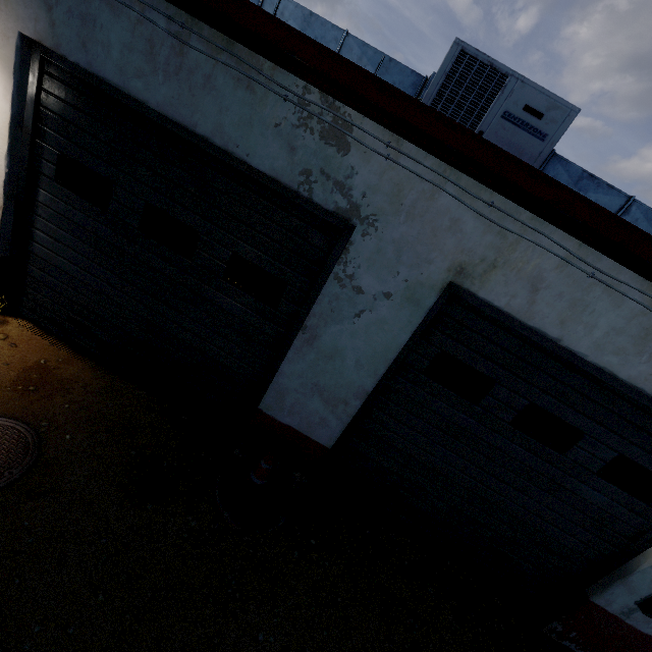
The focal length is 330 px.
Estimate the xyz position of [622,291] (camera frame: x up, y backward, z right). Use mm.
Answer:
(289, -2758, 2512)

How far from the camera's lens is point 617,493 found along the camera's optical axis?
3.57 meters

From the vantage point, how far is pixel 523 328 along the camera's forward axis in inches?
124

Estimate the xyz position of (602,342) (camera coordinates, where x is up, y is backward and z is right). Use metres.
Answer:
(-0.15, -2.94, 2.49)

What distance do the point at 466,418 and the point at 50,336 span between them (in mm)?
5420

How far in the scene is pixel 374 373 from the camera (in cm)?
347

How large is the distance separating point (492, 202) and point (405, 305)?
1.13 metres

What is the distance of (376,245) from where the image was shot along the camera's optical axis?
120 inches

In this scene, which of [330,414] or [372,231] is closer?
[372,231]

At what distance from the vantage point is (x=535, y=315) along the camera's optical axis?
2.97 m

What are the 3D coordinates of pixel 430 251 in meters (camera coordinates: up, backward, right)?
(0.68, -2.96, 0.95)

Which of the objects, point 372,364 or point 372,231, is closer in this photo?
point 372,231

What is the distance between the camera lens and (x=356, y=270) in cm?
315

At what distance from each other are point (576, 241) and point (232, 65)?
325 cm

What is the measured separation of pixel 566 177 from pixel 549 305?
173 cm

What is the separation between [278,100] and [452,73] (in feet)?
6.05

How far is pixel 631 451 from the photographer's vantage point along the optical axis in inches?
134

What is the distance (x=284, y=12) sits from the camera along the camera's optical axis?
11.8 ft

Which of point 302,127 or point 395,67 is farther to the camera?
point 395,67

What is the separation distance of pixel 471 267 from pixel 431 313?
0.57 meters

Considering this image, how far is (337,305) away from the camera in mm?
3303
